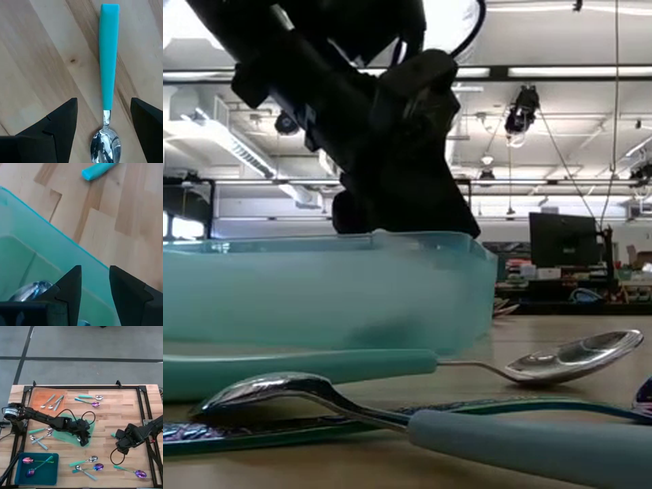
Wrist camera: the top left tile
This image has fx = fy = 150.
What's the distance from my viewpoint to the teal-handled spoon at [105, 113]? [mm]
about 172 mm

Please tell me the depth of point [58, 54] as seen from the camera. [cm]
about 16.0 cm

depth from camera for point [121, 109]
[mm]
about 177 mm

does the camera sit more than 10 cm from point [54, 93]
yep

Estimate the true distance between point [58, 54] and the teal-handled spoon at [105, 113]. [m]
about 0.085 m

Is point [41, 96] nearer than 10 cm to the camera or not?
nope

